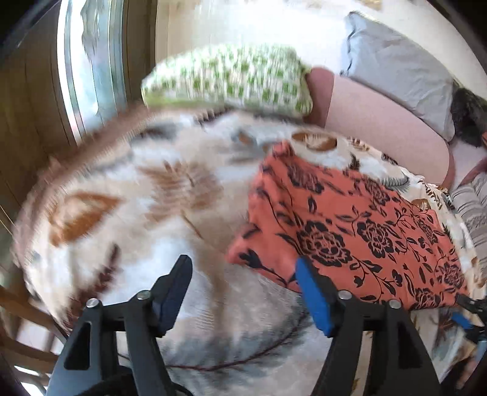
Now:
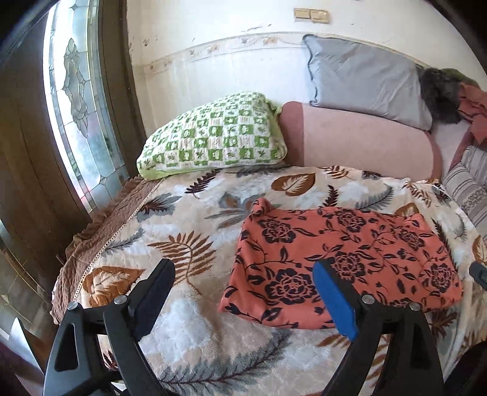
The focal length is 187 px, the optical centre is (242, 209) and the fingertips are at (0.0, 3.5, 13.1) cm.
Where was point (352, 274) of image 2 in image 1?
[382, 247]
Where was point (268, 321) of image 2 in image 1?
[296, 284]
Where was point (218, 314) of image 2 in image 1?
[222, 270]
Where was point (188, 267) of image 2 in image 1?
[187, 202]
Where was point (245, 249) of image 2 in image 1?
[269, 185]
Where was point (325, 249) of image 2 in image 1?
[355, 211]
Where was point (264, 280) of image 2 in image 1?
[295, 226]
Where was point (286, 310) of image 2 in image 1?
[323, 271]
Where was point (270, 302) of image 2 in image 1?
[303, 255]
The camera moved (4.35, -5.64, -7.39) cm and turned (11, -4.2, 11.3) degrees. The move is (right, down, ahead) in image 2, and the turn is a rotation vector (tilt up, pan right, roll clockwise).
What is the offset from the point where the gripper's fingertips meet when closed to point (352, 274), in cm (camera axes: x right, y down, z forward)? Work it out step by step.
In image 1: (382, 247)
Lens distortion: too large to triangulate
Depth by eye ≈ 25.6 cm
Right of the camera ≈ 18.1 cm
Down from the camera ≈ 10.6 cm
From the fingertips = (right, down, depth) − fingertips = (18.1, 10.6, 25.6) − (0.0, 3.5, 13.1) = (18.1, 7.1, 12.5) cm
Is that point where the fingertips would close? no
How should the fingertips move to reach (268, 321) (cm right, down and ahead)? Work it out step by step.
In image 1: (296, 284)
Lens distortion: large, but it has little effect on this depth
With the camera's turn undone = (296, 284) rotated by (-11, 4.2, -11.3) degrees = (337, 317)
Parallax in x = 337 − 268 = 69 px
Pixels from centre = 337 − 242 = 95 px
Depth = (focal length × move right − pixels from centre × move ahead) ÷ parallax = (187 × 4.35 − 95 × (-7.39)) ÷ 69 = (813.45 − (-702.05)) ÷ 69 = 1515.5 ÷ 69 = 22.0 cm
Right of the camera ≈ 3.4 cm
Down from the camera ≈ 15.1 cm
From the fingertips = (right, down, depth) − fingertips = (3.4, 15.1, 22.0) − (0.0, 3.5, 13.1) = (3.4, 11.6, 8.9) cm
Is that point where the fingertips would close? no
